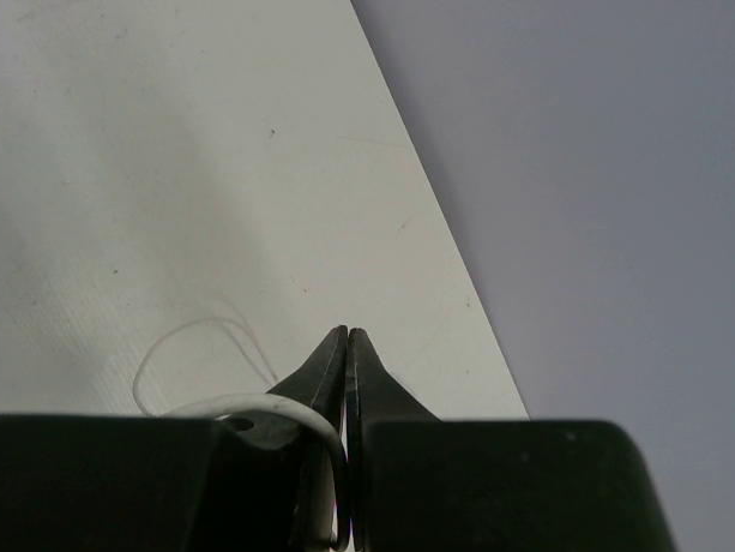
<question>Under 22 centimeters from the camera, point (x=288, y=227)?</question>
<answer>no</answer>
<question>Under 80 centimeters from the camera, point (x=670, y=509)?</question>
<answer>yes</answer>
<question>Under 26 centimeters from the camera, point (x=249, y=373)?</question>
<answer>no</answer>
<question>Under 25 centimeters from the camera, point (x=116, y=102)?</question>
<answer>no</answer>
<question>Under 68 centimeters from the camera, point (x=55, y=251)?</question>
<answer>yes</answer>
